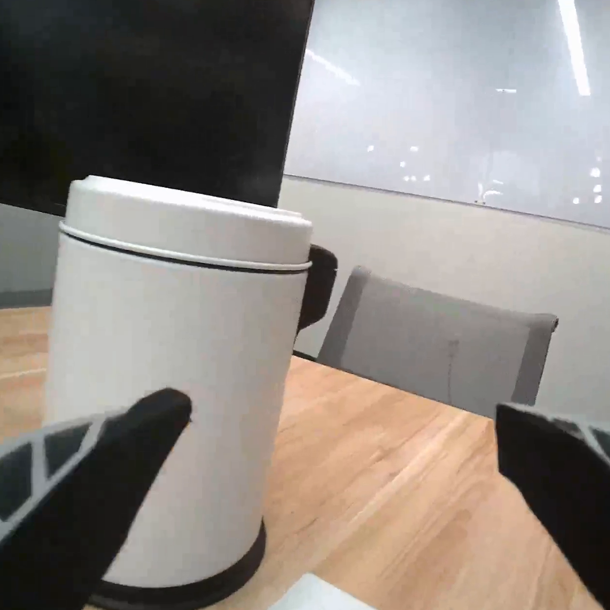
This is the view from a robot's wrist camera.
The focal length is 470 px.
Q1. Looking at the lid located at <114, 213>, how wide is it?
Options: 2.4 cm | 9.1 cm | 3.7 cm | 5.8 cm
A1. 3.7 cm

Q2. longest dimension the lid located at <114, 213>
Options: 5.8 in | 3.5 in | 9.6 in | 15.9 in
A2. 5.8 in

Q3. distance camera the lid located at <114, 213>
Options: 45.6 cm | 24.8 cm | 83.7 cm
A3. 24.8 cm

